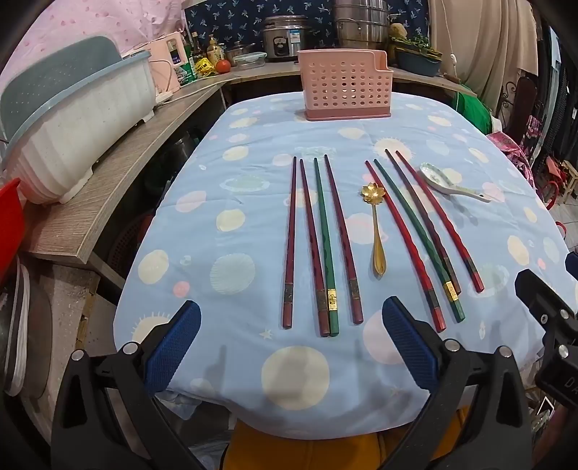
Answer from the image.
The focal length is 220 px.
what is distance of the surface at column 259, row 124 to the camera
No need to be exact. roughly 42 centimeters
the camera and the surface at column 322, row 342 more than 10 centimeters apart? yes
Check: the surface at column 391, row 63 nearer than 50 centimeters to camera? no
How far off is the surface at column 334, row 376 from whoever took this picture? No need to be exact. roughly 14 centimeters
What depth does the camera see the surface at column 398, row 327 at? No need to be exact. roughly 9 centimeters
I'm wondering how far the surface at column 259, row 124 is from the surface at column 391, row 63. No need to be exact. roughly 85 centimeters
